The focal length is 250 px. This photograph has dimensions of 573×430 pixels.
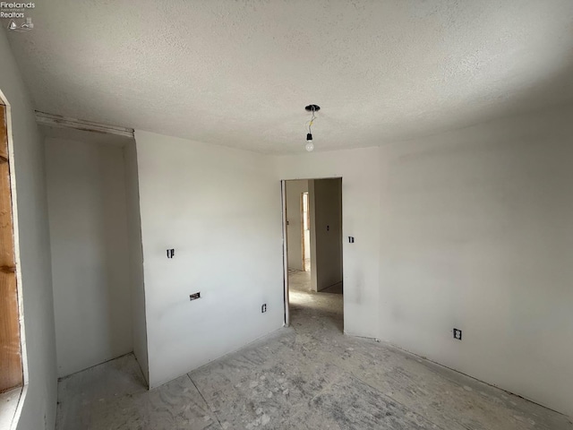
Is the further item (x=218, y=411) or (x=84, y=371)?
(x=84, y=371)

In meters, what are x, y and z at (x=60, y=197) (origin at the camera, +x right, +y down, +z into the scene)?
(-2.21, -0.17, 2.40)

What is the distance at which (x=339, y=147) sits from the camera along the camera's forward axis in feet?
9.55

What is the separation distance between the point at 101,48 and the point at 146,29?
271mm

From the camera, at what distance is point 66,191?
7.99ft

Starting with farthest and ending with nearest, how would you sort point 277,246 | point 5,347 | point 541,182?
point 277,246
point 541,182
point 5,347

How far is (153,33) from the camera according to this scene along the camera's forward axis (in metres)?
0.95

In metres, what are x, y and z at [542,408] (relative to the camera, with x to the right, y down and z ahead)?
(2.02, 1.53, 1.94)

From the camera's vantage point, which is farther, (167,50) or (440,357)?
(440,357)

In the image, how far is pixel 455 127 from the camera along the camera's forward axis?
7.41 feet

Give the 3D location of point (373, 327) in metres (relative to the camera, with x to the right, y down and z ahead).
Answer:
(1.07, 1.38, 3.02)

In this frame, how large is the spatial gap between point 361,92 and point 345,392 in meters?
2.41

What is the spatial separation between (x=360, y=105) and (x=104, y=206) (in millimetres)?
2735

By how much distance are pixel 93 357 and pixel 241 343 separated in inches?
60.7

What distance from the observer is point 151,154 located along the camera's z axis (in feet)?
7.36

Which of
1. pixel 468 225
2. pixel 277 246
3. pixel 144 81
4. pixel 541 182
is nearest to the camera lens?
pixel 144 81

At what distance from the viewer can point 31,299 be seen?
4.03 feet

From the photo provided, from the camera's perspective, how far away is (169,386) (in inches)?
90.3

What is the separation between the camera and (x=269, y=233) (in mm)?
3271

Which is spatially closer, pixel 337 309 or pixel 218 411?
pixel 218 411

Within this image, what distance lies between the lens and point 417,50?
1086 millimetres

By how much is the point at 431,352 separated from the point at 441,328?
31cm

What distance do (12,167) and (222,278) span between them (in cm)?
204
